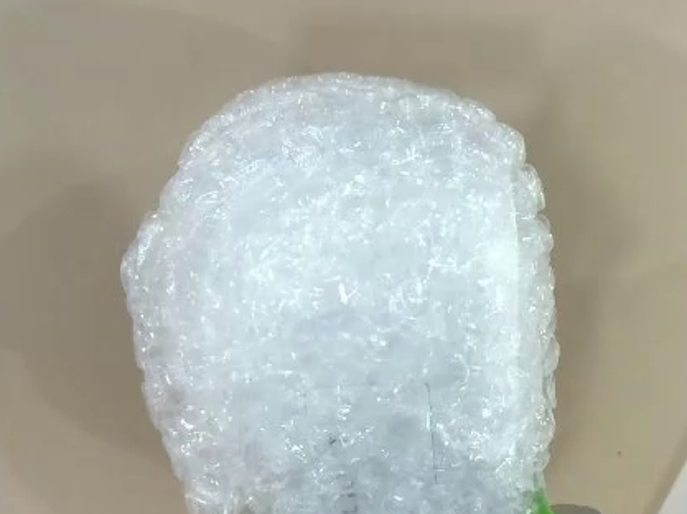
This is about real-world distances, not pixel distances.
How far is the spot at <5, 172> to the spot at <549, 88>? Answer: Roughly 18.8 centimeters.
Estimate the distance from the camera to the spot at <549, 88>. Answer: Roughly 19.2 centimeters.
how far is the spot at <490, 201> from the spot at <565, 308> in real life Answer: Roughly 12.3 centimeters.
How far from the camera would you say the spot at <490, 201> is? Answer: Roughly 10.4 centimeters.
